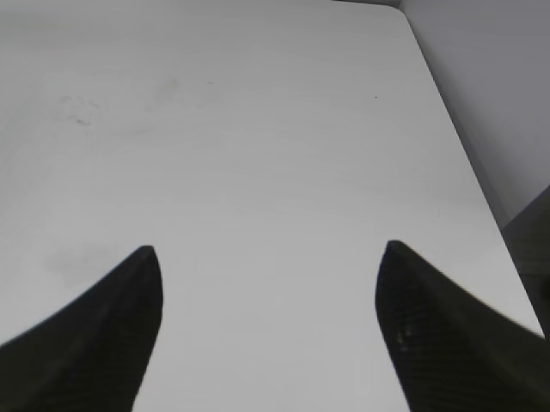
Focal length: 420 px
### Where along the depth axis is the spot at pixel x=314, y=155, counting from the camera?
43.4 cm

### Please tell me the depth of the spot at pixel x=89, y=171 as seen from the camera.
39.0 cm

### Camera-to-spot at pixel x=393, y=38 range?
59.0 cm

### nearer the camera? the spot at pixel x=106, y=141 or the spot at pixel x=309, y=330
the spot at pixel x=309, y=330

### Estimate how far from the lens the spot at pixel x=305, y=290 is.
34.1 cm

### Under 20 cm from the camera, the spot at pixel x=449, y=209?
nope

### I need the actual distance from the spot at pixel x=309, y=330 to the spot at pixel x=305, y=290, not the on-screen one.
3.2 cm

